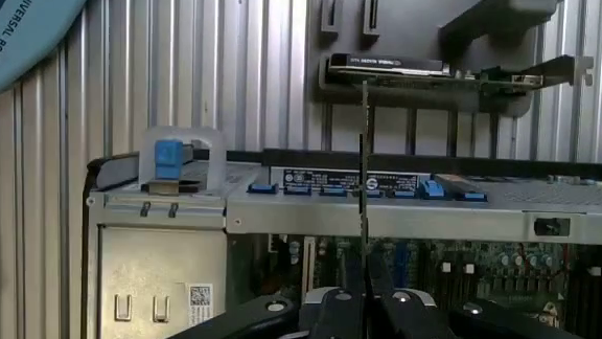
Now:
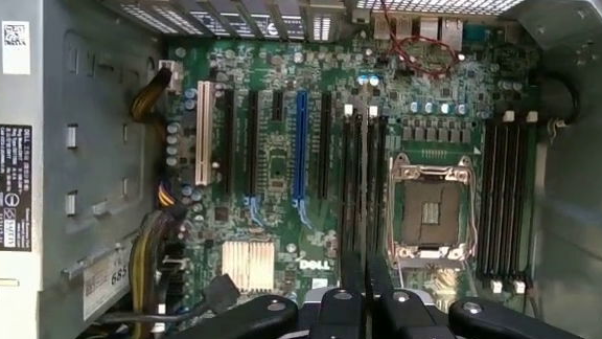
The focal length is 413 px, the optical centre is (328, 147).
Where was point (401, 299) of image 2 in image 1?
on the gripper
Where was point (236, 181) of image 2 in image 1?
hidden
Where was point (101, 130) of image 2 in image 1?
hidden
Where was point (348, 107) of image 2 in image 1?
[446, 265]
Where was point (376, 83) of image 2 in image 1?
hidden
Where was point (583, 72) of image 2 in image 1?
out of view
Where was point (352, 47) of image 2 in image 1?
hidden
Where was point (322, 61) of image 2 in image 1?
hidden
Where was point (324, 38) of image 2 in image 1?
hidden
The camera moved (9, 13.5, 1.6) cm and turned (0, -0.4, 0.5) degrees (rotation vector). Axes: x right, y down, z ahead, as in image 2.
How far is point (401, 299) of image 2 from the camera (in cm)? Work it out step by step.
In image 1: it moves with the camera, so can't triangulate
Depth by eye ~ 10.8 cm
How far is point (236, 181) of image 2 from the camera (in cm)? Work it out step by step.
In image 1: hidden, so can't triangulate
Depth by eye ~ 35.5 cm
